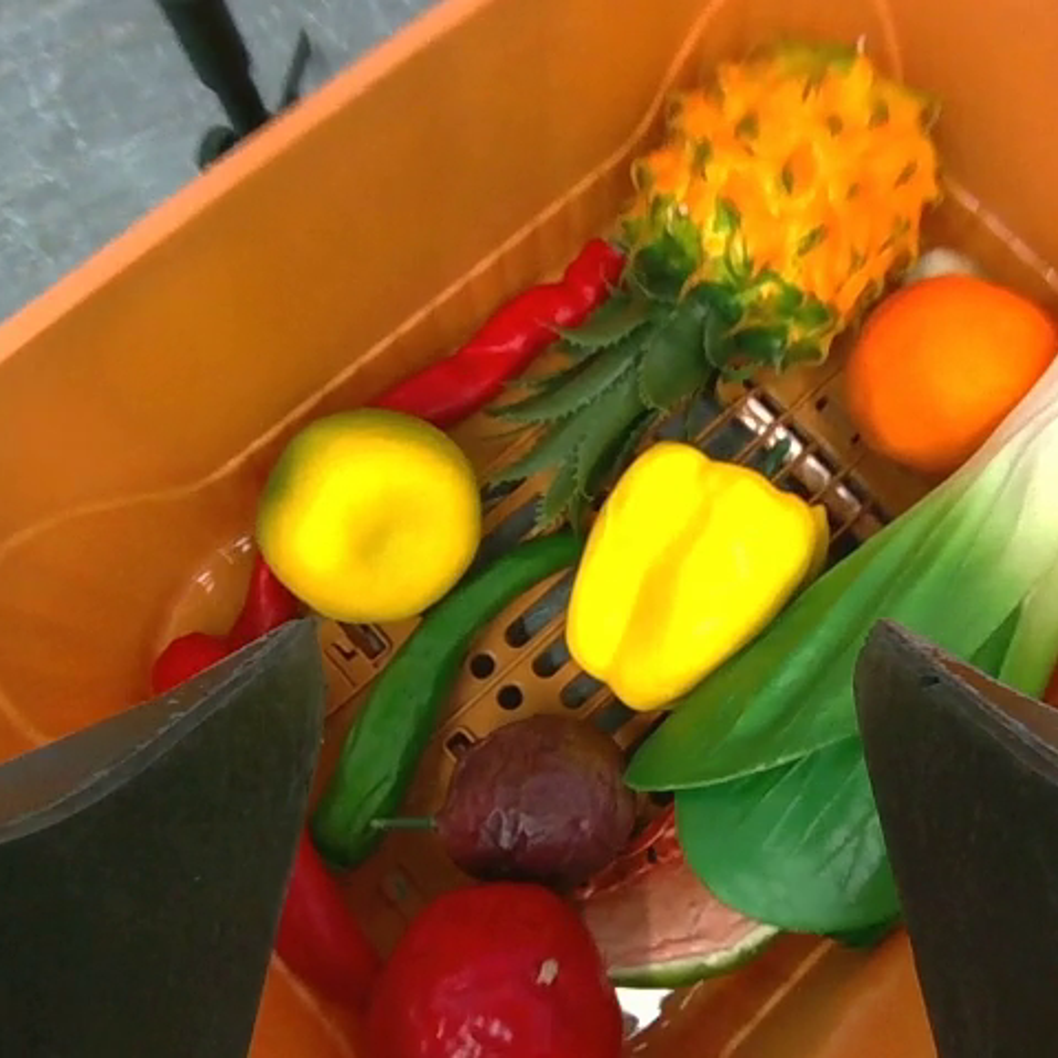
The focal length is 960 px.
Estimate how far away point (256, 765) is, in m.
0.119
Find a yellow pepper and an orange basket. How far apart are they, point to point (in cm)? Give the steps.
Yellow pepper: at (704, 549), depth ≈ 29.8 cm
Orange basket: at (42, 512), depth ≈ 26.2 cm
Difference in the image plane ≈ 18.7 cm
Depth difference = 29.8 - 26.2 = 3.6 cm
Distance = √(difference in the image plane² + depth difference²) = √(18.7² + 3.6²) = 19.0 cm
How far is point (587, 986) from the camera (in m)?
0.256
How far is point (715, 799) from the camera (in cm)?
27.1
